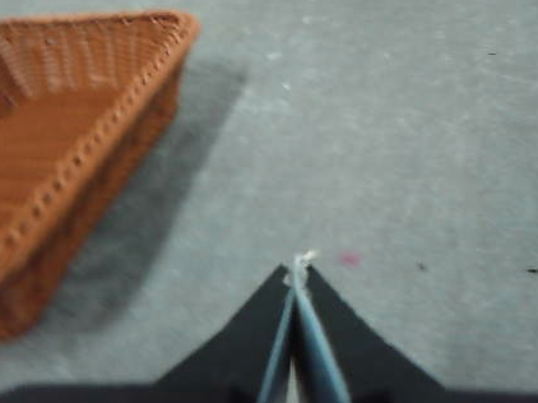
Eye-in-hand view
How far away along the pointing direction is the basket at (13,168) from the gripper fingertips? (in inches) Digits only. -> 10
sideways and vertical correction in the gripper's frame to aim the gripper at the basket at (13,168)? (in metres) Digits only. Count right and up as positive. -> (-0.20, -0.07)
